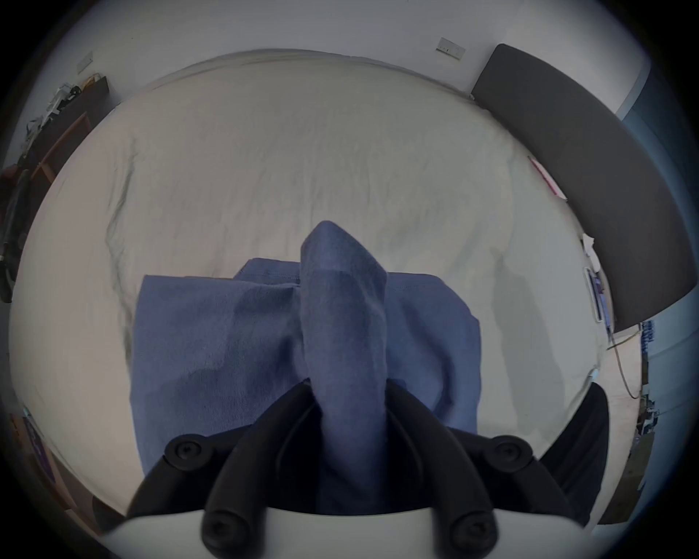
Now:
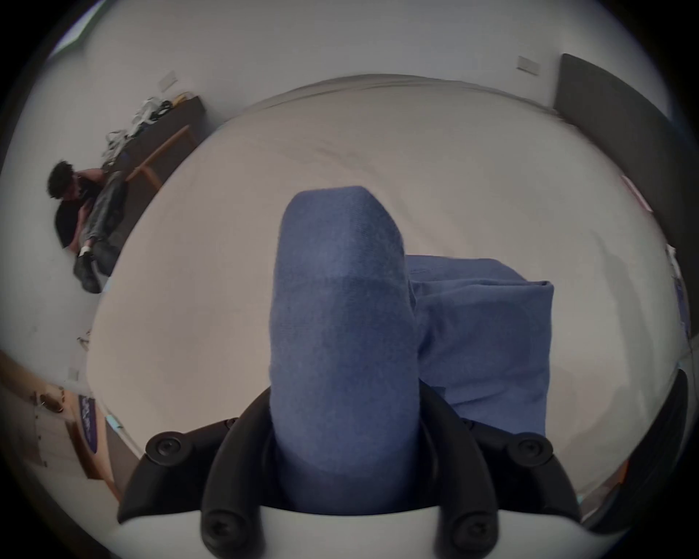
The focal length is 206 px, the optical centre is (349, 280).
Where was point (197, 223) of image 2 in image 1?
out of view
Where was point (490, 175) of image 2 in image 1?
[226, 150]
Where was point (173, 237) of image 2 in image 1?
out of view
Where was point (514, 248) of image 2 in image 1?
[171, 246]
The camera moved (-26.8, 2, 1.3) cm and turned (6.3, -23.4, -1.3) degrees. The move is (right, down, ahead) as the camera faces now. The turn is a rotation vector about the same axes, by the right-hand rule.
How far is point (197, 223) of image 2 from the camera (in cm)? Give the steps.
Match in image 1: out of view, so can't triangulate
Depth by eye: about 28.6 cm
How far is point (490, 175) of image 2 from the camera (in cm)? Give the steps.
Match in image 1: (226, 150)
Lens distortion: too large to triangulate
Depth by eye: about 23.7 cm
